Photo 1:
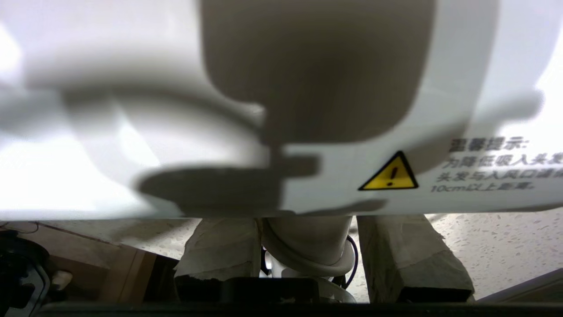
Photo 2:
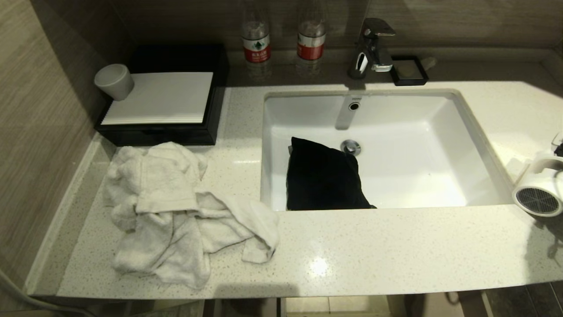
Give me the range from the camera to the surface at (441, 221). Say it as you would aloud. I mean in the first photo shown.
Seventeen centimetres.

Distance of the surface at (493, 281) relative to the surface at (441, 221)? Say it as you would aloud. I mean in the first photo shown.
Twelve centimetres.

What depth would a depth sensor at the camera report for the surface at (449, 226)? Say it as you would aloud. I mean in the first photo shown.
Eighteen centimetres.

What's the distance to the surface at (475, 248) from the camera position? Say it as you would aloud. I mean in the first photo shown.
Twenty centimetres.

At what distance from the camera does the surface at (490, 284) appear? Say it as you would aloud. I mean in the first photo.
Twenty-four centimetres.

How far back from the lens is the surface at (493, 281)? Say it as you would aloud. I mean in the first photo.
Twenty-three centimetres.

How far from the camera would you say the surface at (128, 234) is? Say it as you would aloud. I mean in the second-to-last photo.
Sixteen centimetres.

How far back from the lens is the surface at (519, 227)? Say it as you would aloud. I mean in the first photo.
Eighteen centimetres.

